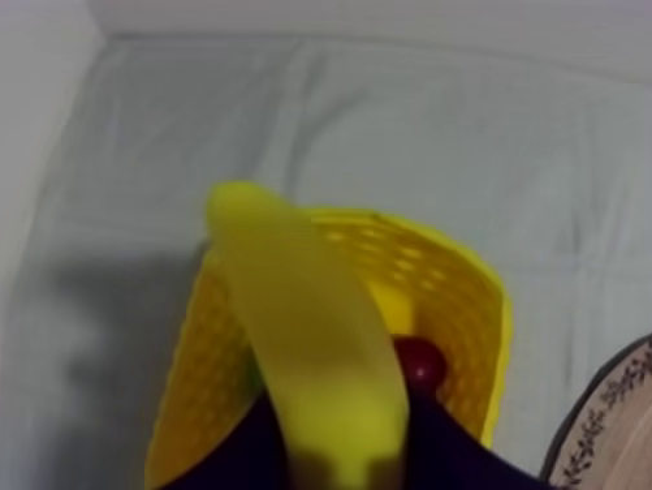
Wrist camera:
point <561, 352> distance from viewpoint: 39.1 centimetres
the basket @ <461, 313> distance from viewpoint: 34.2 centimetres
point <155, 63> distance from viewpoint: 50.9 centimetres
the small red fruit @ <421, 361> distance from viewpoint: 35.5 centimetres
